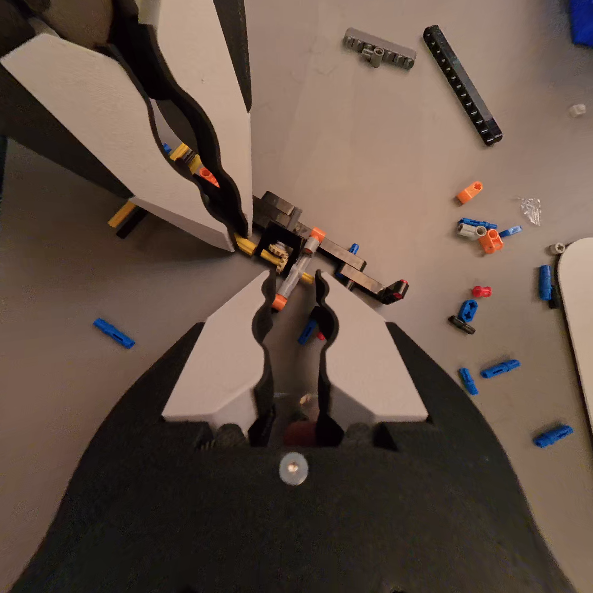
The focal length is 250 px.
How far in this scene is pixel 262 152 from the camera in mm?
170

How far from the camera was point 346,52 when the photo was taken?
18.7cm

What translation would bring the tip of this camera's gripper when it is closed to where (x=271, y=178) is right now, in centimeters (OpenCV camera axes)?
(-1.8, -6.5, 1.6)

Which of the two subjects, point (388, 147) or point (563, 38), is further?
point (563, 38)

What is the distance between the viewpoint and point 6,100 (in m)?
0.064

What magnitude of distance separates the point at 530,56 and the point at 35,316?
399mm

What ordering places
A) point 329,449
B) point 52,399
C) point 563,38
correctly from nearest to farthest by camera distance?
point 329,449 < point 52,399 < point 563,38

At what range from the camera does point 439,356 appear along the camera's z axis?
15.9 centimetres

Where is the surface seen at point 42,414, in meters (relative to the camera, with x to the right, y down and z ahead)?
(-0.139, 0.064, 0.136)

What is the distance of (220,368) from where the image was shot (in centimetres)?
7.5

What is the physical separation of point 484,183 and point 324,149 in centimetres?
11.9

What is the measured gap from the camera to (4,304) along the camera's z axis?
0.142 metres

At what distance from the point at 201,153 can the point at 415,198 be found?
0.140m

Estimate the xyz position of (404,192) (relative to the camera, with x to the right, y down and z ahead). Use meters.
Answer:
(0.075, -0.073, 0.174)

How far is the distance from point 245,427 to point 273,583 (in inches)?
1.52

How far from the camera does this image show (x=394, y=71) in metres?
0.188

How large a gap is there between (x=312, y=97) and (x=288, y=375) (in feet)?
0.638

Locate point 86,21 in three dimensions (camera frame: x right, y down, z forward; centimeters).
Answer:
(-6.8, -8.9, 8.1)

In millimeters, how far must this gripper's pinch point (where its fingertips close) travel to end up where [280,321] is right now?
32

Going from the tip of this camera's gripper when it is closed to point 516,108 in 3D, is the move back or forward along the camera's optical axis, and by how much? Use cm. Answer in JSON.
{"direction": "forward", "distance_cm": 3.9}

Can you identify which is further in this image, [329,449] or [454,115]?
[454,115]

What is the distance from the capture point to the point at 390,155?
0.178 m

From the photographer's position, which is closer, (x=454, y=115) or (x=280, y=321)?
(x=280, y=321)

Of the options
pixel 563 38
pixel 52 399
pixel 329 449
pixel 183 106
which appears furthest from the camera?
pixel 563 38

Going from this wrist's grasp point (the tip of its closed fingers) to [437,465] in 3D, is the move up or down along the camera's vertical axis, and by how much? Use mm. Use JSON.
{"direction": "down", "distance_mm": 51}

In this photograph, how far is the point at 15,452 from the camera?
0.433ft

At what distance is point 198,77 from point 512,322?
21.8cm
